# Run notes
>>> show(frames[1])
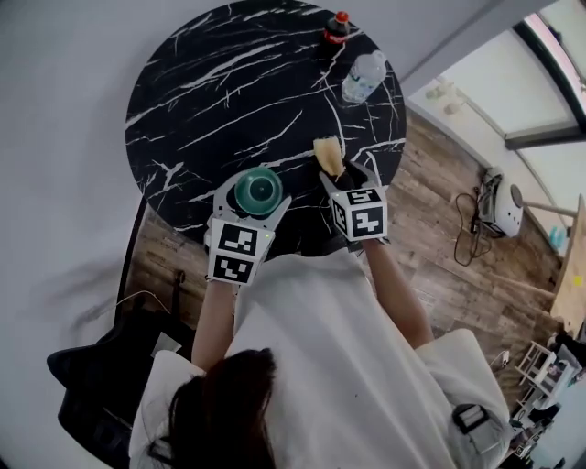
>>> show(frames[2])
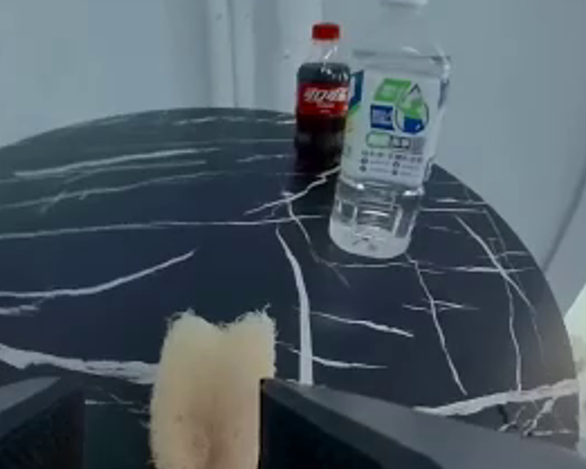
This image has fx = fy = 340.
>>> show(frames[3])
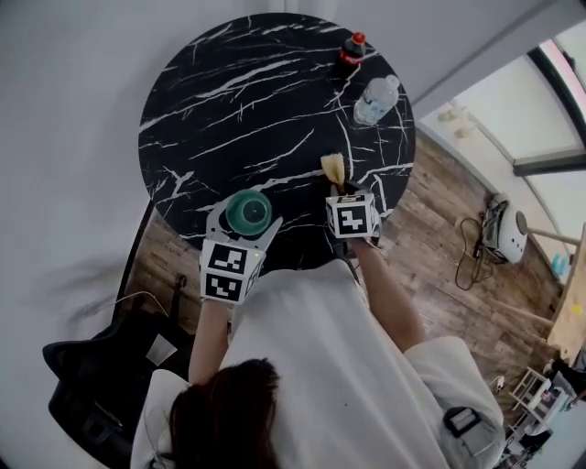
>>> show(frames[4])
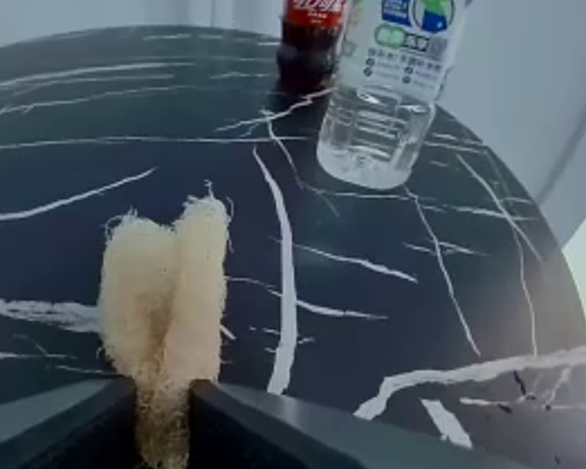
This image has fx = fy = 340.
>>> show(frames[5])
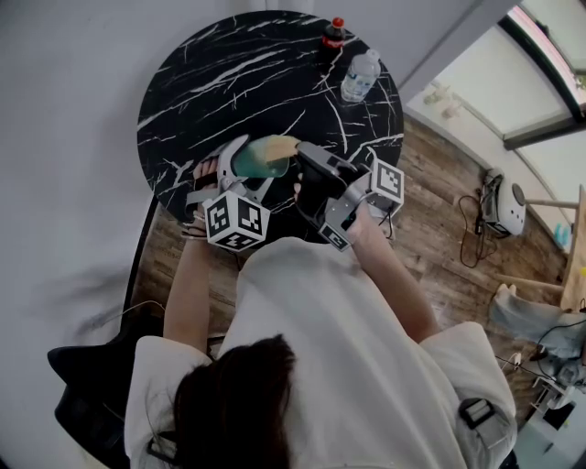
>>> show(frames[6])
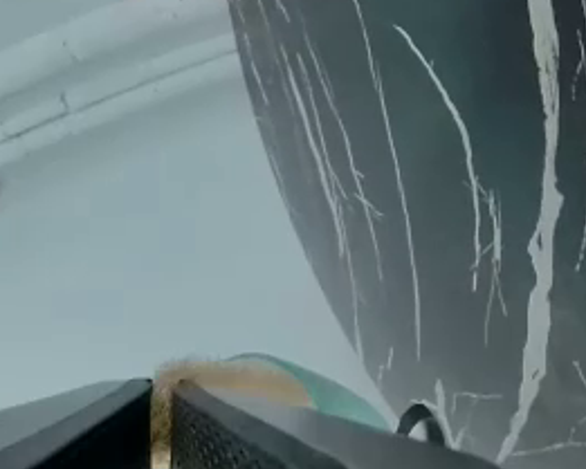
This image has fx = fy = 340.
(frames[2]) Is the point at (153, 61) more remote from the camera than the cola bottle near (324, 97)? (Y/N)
Y

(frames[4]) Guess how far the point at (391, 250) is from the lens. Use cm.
~20.1 cm

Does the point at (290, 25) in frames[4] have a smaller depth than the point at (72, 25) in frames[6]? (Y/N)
Y

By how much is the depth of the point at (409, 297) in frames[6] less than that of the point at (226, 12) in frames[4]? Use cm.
20.7 cm

